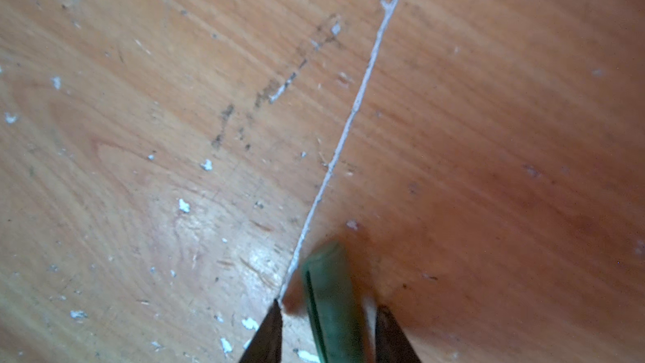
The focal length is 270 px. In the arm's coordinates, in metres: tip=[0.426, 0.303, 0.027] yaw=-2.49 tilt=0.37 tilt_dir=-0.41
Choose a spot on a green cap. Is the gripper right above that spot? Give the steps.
Green cap: at (335, 326)
Spot straight below the gripper: (325, 321)
Error right in the image: about 0.004 m
Error up in the image: about 0.001 m
Image right, in the arm's axes = (cos(yaw), sin(yaw)) = (cos(-2.49), sin(-2.49)) = (-0.795, -0.606)
Image up, in the arm's axes = (-sin(yaw), cos(yaw)) = (0.606, -0.795)
Move = error right * image right + error up * image up = 0.004 * (-0.795, -0.606) + 0.001 * (0.606, -0.795) = (-0.003, -0.003) m
New position = tip + move = (0.426, 0.303) + (-0.003, -0.003) = (0.423, 0.300) m
Length of the move = sqrt((-0.003)^2 + (-0.003)^2) = 0.004 m
Lined up (within 0.02 m)? 0.004 < 0.02, so yes
